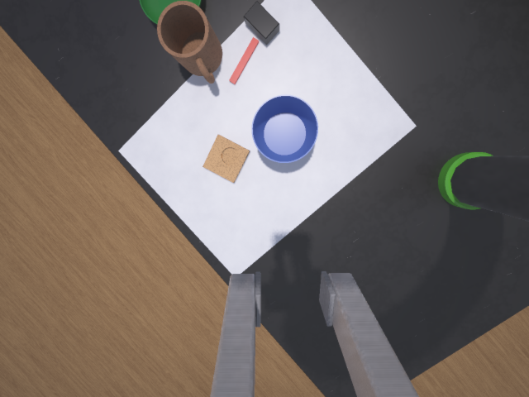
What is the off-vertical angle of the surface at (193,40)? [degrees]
Approx. 90°.
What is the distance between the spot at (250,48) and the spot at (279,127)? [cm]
Approx. 13.3 centimetres.
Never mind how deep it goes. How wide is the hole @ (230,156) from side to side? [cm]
Approx. 3.0 centimetres.
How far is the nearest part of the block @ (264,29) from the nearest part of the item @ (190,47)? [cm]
Approx. 4.9 centimetres.
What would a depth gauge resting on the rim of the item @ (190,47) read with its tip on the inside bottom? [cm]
Approx. 7.5 centimetres.
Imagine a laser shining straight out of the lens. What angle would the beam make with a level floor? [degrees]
Approx. 81°.
